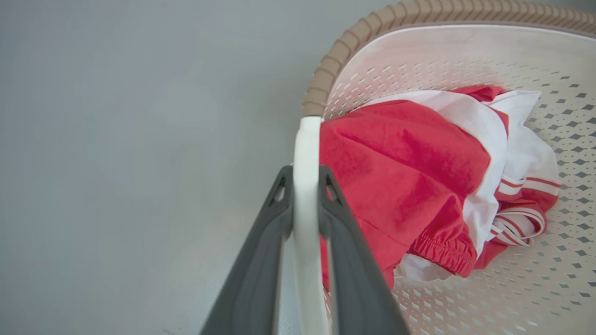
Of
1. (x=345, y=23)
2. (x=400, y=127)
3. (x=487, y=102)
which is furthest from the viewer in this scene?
(x=345, y=23)

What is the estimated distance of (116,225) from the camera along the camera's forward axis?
0.218m

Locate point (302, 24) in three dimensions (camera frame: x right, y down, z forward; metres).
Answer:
(0.005, -0.147, 0.244)

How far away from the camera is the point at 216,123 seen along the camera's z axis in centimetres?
23.1

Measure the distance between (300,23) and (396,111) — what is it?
0.150 metres

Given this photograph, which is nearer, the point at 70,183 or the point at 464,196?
the point at 464,196

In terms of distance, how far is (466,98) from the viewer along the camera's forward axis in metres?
0.180

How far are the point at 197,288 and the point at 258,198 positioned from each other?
110 mm

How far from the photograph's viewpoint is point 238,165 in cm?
23.3

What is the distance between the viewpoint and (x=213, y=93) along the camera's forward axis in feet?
0.759

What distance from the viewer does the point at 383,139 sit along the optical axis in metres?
0.166

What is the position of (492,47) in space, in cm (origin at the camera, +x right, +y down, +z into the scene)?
(12.6, -7.3, 14.2)

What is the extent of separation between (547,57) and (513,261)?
185 mm

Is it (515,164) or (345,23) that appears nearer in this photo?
(515,164)

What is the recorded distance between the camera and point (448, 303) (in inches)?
7.53

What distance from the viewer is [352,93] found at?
16.5 cm

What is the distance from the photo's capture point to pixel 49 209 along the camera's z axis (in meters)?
0.210

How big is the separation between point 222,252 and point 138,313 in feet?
0.340

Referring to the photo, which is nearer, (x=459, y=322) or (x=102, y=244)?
(x=459, y=322)

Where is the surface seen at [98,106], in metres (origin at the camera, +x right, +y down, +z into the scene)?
(-0.196, -0.053, 0.217)

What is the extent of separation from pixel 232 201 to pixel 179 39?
17.4 cm

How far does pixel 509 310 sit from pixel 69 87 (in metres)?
0.447

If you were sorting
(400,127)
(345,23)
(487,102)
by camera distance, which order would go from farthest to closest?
(345,23)
(487,102)
(400,127)
